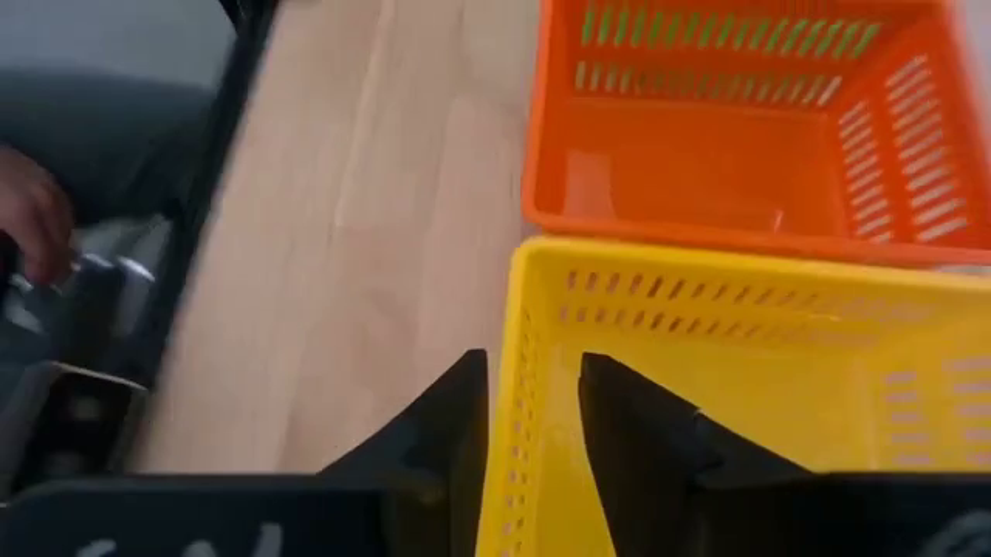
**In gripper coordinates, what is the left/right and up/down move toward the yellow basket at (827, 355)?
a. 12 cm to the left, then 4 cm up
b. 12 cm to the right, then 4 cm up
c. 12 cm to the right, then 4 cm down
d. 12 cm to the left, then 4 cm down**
c.

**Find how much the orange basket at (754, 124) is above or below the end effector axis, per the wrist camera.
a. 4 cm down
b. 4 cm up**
b.

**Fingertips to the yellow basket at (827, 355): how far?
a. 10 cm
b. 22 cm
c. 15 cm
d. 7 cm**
c.

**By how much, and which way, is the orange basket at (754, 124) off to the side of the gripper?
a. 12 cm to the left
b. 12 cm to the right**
b.

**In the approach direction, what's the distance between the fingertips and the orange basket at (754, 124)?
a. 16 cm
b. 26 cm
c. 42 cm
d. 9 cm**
a.

